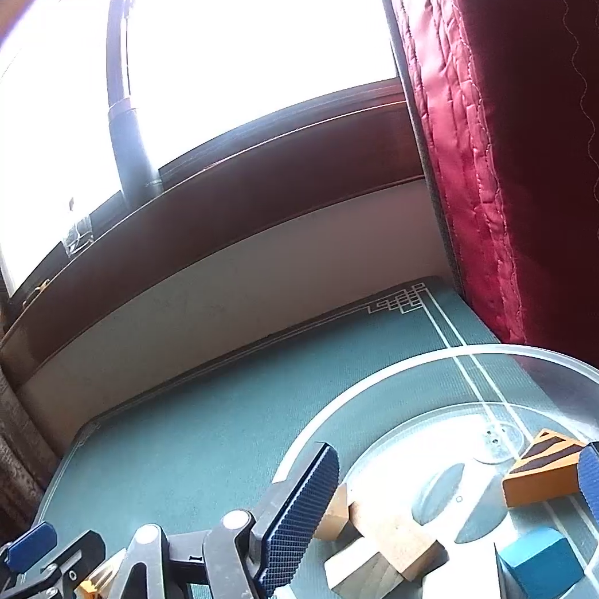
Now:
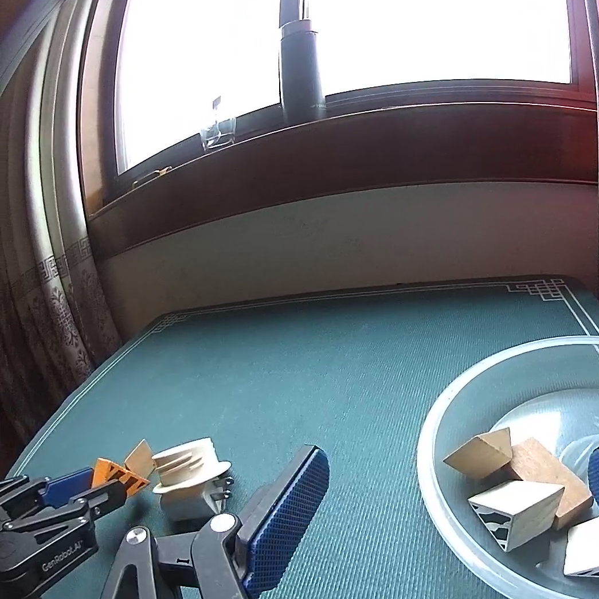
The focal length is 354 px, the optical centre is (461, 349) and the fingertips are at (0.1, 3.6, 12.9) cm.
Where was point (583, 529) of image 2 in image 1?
[431, 581]
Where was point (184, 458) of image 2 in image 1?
[106, 573]
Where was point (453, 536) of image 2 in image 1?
out of view
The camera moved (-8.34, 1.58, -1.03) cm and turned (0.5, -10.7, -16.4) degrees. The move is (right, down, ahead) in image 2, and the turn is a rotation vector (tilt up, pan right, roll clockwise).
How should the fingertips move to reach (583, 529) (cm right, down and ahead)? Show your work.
In image 1: (431, 581)
Lens distortion: too large to triangulate
Depth ~ 16.0 cm
Right of the camera ~ 6.4 cm
Down from the camera ~ 9.5 cm
Offset = (right, down, depth) - fingertips = (6.4, 9.5, 16.0) - (0.1, 3.6, 12.9) = (6.3, 5.9, 3.1) cm
Between the fingers? no
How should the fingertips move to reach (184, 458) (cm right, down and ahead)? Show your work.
In image 1: (106, 573)
Lens distortion: too large to triangulate
Depth ~ 16.5 cm
Right of the camera ~ -17.6 cm
Down from the camera ~ 6.9 cm
Offset = (right, down, depth) - fingertips = (-17.6, 6.9, 16.5) - (0.1, 3.6, 12.9) = (-17.7, 3.3, 3.6) cm
Between the fingers? no
